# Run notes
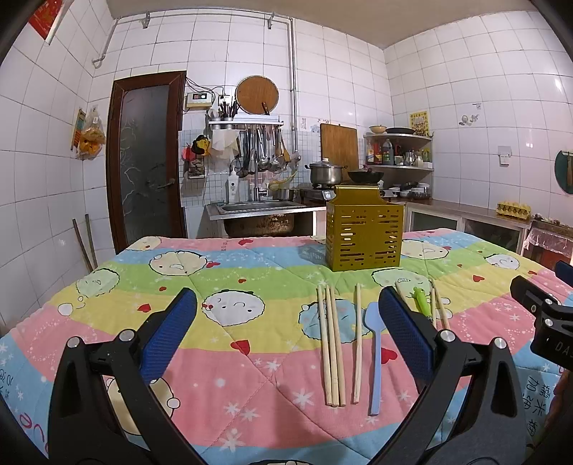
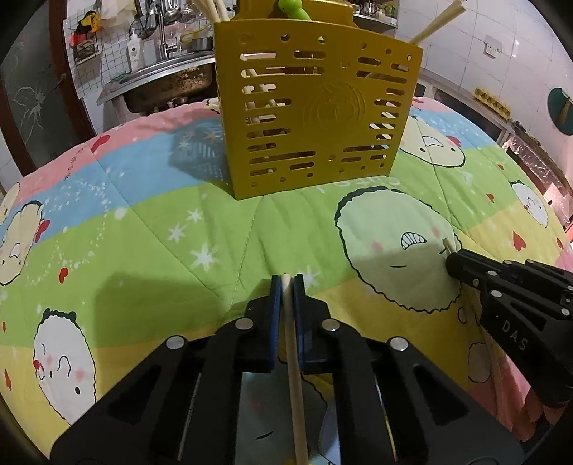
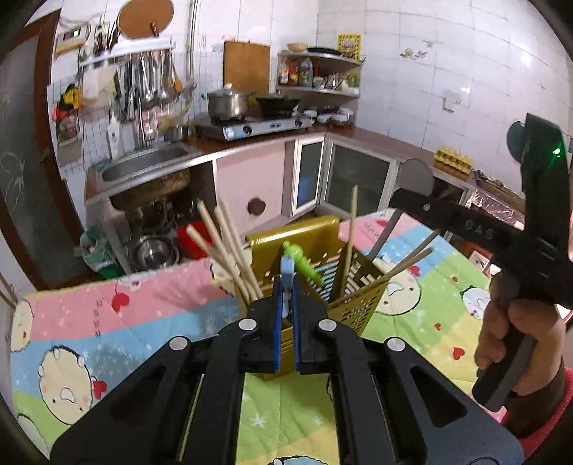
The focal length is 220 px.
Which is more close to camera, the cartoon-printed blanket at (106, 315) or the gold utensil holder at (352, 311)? the gold utensil holder
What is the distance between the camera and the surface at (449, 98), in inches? 45.4 in
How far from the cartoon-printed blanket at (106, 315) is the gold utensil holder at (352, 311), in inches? 14.8 in
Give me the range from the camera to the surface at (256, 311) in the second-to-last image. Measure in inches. 3.4 in
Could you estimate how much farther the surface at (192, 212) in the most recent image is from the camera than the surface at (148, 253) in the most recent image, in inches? 11.2 in
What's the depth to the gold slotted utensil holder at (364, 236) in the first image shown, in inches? 16.2 in
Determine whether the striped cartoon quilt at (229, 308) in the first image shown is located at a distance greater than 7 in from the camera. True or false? true
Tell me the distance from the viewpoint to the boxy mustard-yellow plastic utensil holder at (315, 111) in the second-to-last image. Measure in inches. 5.2 in
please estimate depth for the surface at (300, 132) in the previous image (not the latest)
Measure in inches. 5.6 in
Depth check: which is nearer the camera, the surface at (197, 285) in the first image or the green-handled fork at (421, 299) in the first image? the green-handled fork at (421, 299) in the first image
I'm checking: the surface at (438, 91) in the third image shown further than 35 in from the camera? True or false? true
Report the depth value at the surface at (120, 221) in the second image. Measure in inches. 5.8 in
